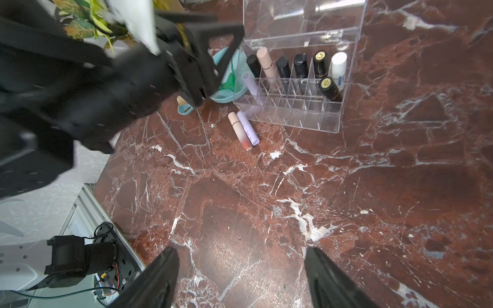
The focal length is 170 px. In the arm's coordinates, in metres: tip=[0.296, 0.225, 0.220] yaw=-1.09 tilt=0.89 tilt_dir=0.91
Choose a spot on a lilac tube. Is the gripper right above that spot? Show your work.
Lilac tube: at (249, 85)
Where the gripper would land: (302, 230)
Offset right in the picture ≈ -0.058 m
Offset up in the picture ≈ 0.230 m
Picture right, in the arm's axes = (cos(yaw), sin(yaw)) = (cos(-1.09), sin(-1.09)) = (0.462, -0.887)
Picture up, in the arm's axes = (-sin(yaw), cos(yaw)) = (0.887, 0.462)
Move = offset right * picture right + offset up * picture up = -0.058 * (0.462, -0.887) + 0.230 * (0.887, 0.462) = (0.177, 0.158) m
Target = tip + move = (0.296, 0.225) + (0.177, 0.158) = (0.473, 0.383) m
Distance to move = sqrt(0.177^2 + 0.158^2) = 0.237 m
Lined up (within 0.02 m)? 0.237 >= 0.02, so no
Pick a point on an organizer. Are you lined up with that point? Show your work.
Organizer: at (293, 118)
Where the gripper would land: (302, 230)
Offset right in the picture ≈ 0.004 m
Offset up in the picture ≈ 0.183 m
Picture right, in the arm's axes = (cos(yaw), sin(yaw)) = (cos(-1.09), sin(-1.09)) = (0.462, -0.887)
Picture up, in the arm's axes = (-sin(yaw), cos(yaw)) = (0.887, 0.462)
Move = offset right * picture right + offset up * picture up = 0.004 * (0.462, -0.887) + 0.183 * (0.887, 0.462) = (0.164, 0.081) m
Target = tip + move = (0.296, 0.225) + (0.164, 0.081) = (0.460, 0.306) m
Distance to move = sqrt(0.164^2 + 0.081^2) = 0.183 m
Lined up (within 0.02 m)? 0.183 >= 0.02, so no
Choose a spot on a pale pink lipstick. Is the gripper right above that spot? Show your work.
Pale pink lipstick: at (239, 130)
Where the gripper would land: (302, 230)
Offset right in the picture ≈ -0.103 m
Offset up in the picture ≈ 0.177 m
Picture right, in the arm's axes = (cos(yaw), sin(yaw)) = (cos(-1.09), sin(-1.09)) = (0.462, -0.887)
Picture up, in the arm's axes = (-sin(yaw), cos(yaw)) = (0.887, 0.462)
Move = offset right * picture right + offset up * picture up = -0.103 * (0.462, -0.887) + 0.177 * (0.887, 0.462) = (0.109, 0.173) m
Target = tip + move = (0.296, 0.225) + (0.109, 0.173) = (0.405, 0.398) m
Distance to move = sqrt(0.109^2 + 0.173^2) = 0.204 m
Lined up (within 0.02 m)? 0.204 >= 0.02, so no
